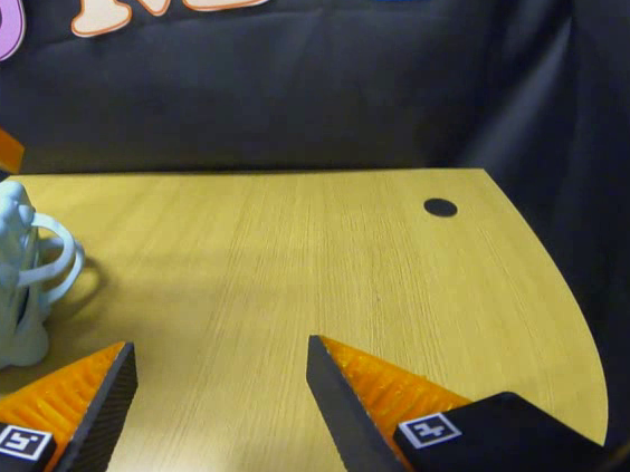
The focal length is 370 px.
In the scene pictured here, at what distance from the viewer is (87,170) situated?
0.673m

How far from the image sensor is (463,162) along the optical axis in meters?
0.746

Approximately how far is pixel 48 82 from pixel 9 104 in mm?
133

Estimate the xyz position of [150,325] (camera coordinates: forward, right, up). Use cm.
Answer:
(38.3, -18.7, -12.6)

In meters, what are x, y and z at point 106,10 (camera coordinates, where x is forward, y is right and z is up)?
(0.435, -0.340, 0.453)

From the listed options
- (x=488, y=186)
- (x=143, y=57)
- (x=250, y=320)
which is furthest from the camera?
(x=488, y=186)

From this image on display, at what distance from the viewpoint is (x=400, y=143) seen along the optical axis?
27.38 inches

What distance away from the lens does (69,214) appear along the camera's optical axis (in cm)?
55.2

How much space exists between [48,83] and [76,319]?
54.6 centimetres

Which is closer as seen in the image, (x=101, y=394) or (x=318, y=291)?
(x=101, y=394)

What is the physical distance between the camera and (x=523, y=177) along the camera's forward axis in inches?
31.83

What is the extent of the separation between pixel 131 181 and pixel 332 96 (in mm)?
449

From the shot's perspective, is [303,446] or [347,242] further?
[347,242]

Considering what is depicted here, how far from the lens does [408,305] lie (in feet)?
1.426

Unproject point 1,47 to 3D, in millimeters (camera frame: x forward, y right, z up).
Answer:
(417, -605, 430)

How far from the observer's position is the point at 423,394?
0.366 ft

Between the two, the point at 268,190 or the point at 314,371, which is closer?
the point at 314,371

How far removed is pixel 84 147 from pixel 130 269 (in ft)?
1.287

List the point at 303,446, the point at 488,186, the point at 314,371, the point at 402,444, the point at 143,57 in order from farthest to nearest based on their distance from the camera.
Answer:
the point at 488,186 → the point at 143,57 → the point at 303,446 → the point at 314,371 → the point at 402,444

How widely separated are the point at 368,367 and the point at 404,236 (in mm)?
440

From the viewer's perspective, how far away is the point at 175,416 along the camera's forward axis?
293 millimetres

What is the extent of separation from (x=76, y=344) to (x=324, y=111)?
0.587 meters

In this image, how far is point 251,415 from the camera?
30.6 cm
